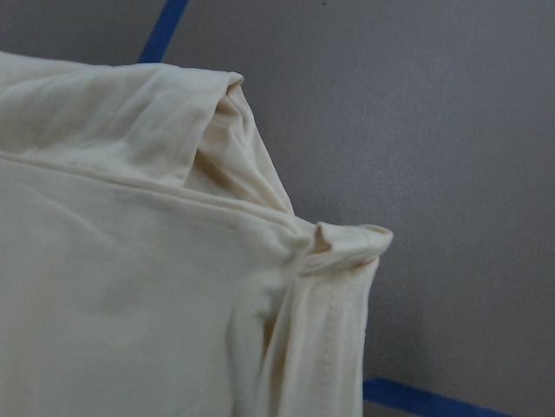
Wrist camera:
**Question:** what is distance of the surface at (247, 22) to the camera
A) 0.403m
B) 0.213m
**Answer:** B) 0.213m

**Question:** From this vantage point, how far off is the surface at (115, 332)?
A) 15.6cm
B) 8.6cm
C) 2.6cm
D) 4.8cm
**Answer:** A) 15.6cm

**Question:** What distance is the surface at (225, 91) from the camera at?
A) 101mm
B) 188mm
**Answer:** B) 188mm

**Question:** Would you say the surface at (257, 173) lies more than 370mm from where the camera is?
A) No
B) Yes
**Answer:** A) No

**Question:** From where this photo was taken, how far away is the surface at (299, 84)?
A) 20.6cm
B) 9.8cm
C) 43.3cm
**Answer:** A) 20.6cm

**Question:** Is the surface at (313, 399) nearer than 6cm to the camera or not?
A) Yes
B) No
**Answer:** B) No

